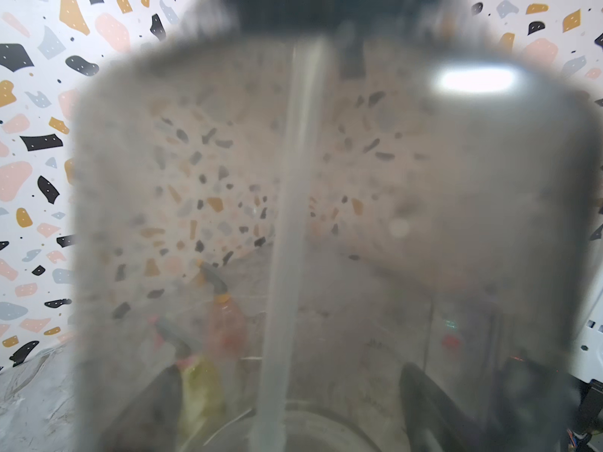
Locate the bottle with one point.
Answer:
(366, 196)

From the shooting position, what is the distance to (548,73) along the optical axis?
53.8 centimetres

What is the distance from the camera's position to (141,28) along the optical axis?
52.5cm

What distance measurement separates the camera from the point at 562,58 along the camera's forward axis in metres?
0.531

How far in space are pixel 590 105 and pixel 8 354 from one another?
1.154 m

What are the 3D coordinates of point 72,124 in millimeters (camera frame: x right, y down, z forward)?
(-442, -184, 480)

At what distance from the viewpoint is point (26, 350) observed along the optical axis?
49.4 centimetres

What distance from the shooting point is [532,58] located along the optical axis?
543 millimetres

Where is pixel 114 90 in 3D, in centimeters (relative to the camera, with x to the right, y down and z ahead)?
(-32.1, -21.7, 43.2)

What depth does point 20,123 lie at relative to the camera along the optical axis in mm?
429

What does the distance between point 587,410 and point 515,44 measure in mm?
625

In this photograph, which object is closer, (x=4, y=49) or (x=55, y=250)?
(x=4, y=49)

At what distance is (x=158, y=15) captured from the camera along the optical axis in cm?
53.7

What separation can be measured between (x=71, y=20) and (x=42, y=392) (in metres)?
0.625

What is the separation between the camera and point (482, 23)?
1.797 feet

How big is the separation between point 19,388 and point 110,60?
23.69 inches
